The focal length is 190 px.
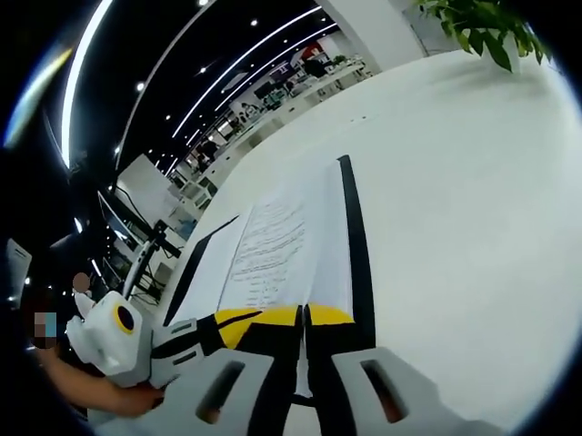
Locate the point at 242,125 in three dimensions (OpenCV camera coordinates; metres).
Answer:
(-1.760, -3.013, 5.285)

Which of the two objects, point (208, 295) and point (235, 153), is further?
point (235, 153)

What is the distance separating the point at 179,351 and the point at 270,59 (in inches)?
280.76

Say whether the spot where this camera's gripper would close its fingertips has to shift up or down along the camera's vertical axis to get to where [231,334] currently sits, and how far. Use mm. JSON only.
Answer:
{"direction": "down", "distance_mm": 38}

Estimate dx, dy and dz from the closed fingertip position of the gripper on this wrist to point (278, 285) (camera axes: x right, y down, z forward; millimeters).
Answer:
(-24, 3, 62)

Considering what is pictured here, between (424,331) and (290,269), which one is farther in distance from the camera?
(290,269)

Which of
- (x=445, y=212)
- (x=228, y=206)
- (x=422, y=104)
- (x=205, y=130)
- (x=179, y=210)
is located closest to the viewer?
(x=445, y=212)

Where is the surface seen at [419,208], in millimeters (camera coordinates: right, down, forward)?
(110, -12, 150)

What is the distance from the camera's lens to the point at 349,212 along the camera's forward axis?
204 millimetres

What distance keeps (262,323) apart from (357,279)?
0.092 meters

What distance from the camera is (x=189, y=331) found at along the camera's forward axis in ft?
0.454

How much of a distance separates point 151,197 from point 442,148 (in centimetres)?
470.7

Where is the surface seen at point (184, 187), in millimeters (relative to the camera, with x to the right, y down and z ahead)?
(-1998, -603, 2889)

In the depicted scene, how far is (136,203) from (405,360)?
186.81 inches

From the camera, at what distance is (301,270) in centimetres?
18.3

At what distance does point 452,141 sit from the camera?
0.163 metres

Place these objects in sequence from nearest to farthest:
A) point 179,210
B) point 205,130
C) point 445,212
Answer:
point 445,212 < point 179,210 < point 205,130

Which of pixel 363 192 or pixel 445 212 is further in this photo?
pixel 363 192

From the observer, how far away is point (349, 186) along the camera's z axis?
234 millimetres

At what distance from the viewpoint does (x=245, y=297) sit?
207 mm

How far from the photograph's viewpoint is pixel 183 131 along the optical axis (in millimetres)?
4533

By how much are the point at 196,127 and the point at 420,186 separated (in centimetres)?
632.5

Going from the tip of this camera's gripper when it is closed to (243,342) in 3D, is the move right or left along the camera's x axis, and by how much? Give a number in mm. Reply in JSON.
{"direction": "left", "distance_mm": 26}

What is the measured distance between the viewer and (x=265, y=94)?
471.6 cm

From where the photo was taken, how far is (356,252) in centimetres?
16.4

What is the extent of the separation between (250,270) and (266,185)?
250 mm

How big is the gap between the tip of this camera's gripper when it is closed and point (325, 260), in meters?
0.058
